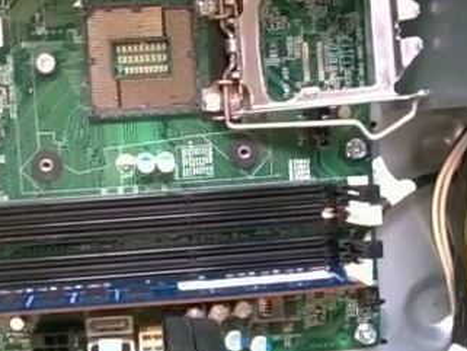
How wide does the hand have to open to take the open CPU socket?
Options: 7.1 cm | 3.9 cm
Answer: 3.9 cm
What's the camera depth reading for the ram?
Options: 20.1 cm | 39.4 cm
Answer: 20.1 cm
